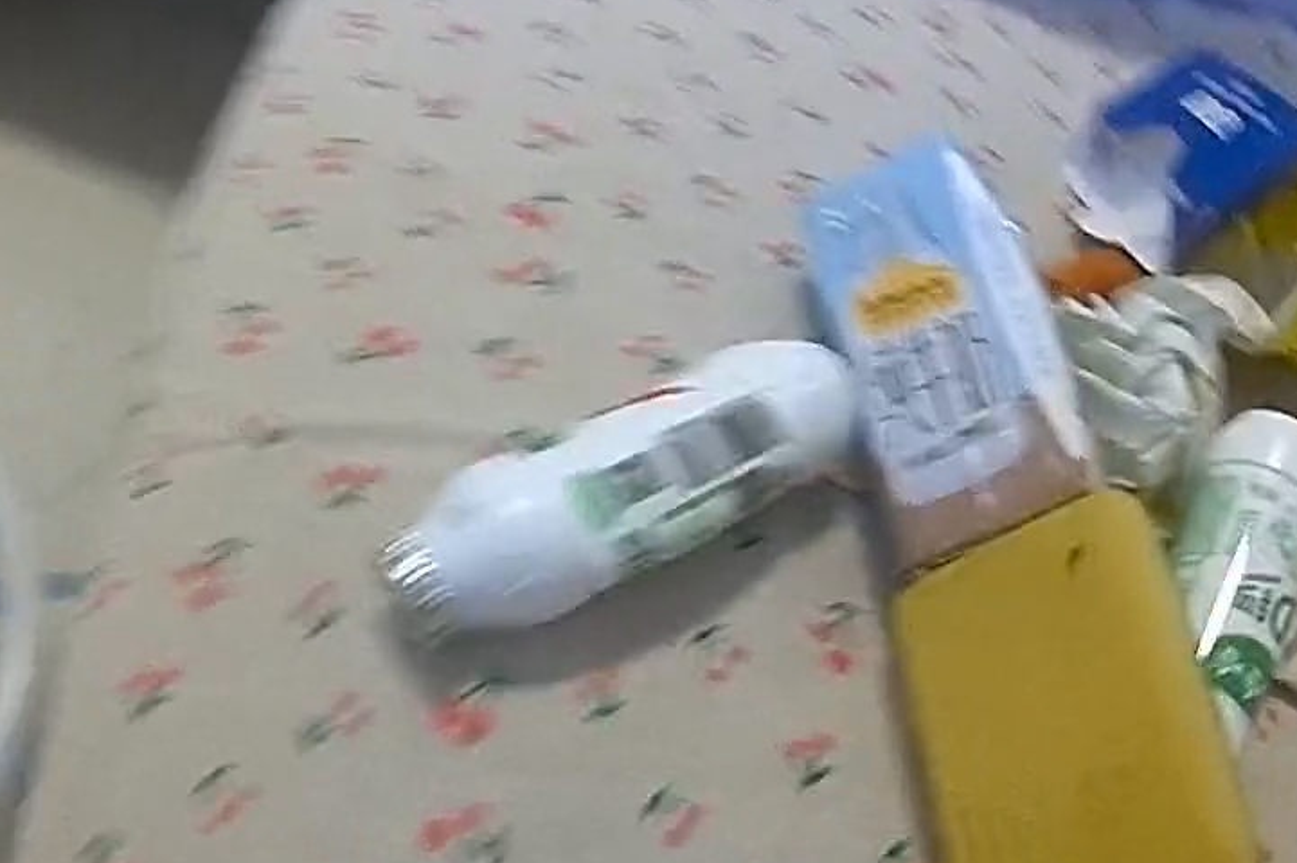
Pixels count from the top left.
Any idea how wide the bottle near column 515, row 542 is, in millimetres? Digits only.
Answer:
34
Please tell me the depth of the bottle near column 515, row 542 as seen from the camera. I need it in millimetres. Digits only.
Answer:
222
